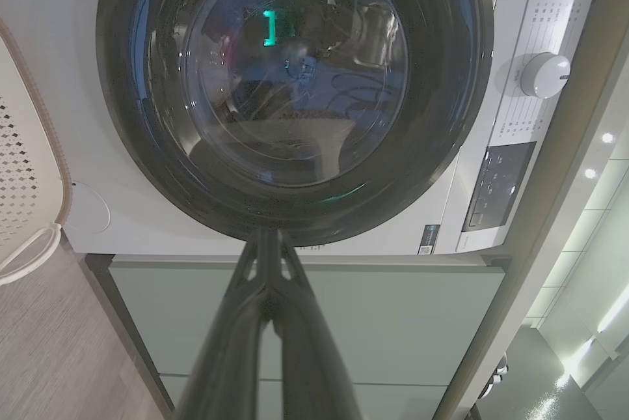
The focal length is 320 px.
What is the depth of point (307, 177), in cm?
49.8
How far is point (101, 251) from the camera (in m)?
0.62
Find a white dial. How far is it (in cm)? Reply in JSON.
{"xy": [543, 73], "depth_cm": 39.5}
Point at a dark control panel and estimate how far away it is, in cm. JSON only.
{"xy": [497, 186], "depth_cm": 50.1}
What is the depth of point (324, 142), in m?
0.47
